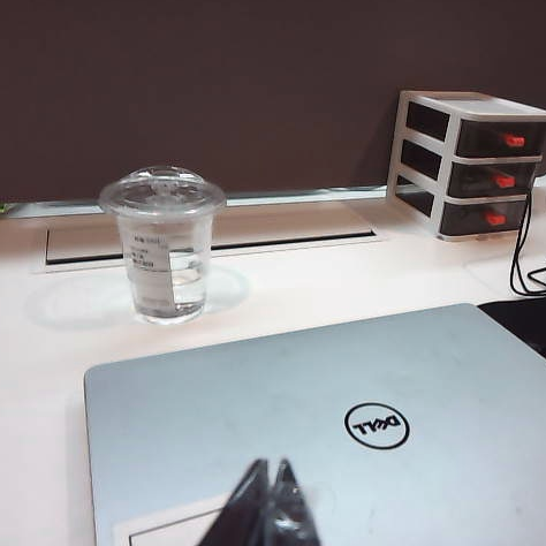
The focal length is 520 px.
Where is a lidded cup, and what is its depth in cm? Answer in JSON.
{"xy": [164, 247], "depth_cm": 40.1}
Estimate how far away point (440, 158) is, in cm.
64.5
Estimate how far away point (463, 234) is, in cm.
66.2
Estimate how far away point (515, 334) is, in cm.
45.5
